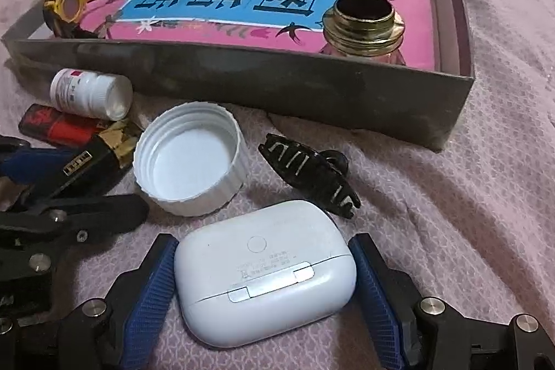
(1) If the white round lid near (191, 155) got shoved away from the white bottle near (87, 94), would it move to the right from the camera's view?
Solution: Yes
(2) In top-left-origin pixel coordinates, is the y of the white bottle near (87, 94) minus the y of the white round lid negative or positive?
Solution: Negative
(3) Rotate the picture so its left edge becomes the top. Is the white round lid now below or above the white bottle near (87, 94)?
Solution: Below
